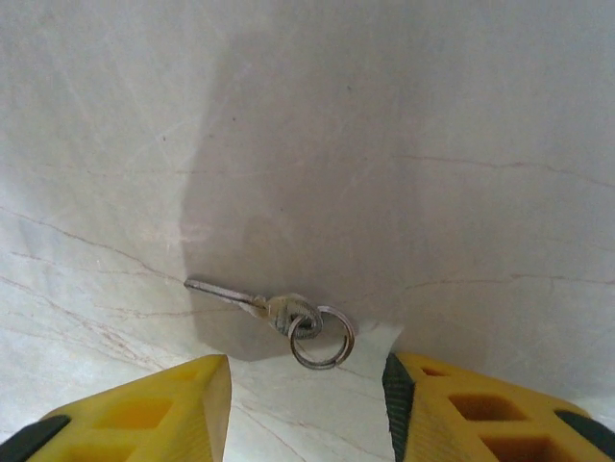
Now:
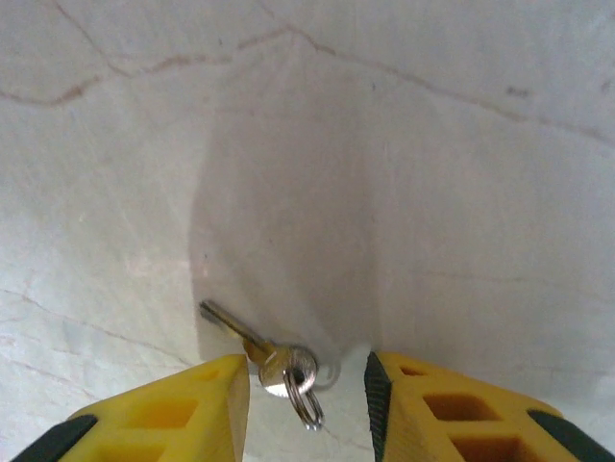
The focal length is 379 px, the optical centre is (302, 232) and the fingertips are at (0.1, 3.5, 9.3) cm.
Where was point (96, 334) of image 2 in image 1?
[55, 235]
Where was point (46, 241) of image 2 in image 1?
out of view
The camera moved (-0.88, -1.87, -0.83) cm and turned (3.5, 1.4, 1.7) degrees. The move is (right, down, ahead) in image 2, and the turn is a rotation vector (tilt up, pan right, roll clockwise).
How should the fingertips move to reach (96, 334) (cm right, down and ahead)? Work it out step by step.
Same point in image 1: (55, 235)
Lens distortion: small
With the camera's turn undone = (55, 235) rotated by (-3.5, -1.4, -1.7) degrees = (41, 266)
Parallax in y = 266 − 334 = -68 px
Pixels from centre = 266 − 232 = 34 px
Depth = (focal length × move down − pixels from centre × move ahead) / parallax = (379 × (-1.87) − 34 × (-0.83)) / (-68) = (-708.73 − (-28.22)) / (-68) = -680.51 / (-68) = 10.0 cm
Right of the camera = (x − centre x) × depth / focal length = (96 − 302) × 10.0 / 379 = -5.4 cm
Down from the camera = (y − centre y) × depth / focal length = (334 − 232) × 10.0 / 379 = 2.7 cm
Offset = (right, down, depth) − fingertips = (-5.4, 2.7, 10.0) − (0.1, 3.5, 9.3) = (-5.5, -0.8, 0.7) cm
If I closed now, would that point be between the fingertips? no
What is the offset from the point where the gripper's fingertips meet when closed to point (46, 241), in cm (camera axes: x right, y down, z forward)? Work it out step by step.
Same point in image 1: out of view, so can't triangulate
Depth by eye ≈ 9.1 cm
Right of the camera = (x − centre x) × depth / focal length = (46 − 302) × 9.1 / 379 = -6.1 cm
Down from the camera = (y − centre y) × depth / focal length = (241 − 232) × 9.1 / 379 = 0.2 cm
Offset = (right, down, depth) − fingertips = (-6.1, 0.2, 9.1) − (0.1, 3.5, 9.3) = (-6.2, -3.3, -0.2) cm
If I closed now, would that point be between the fingertips? no
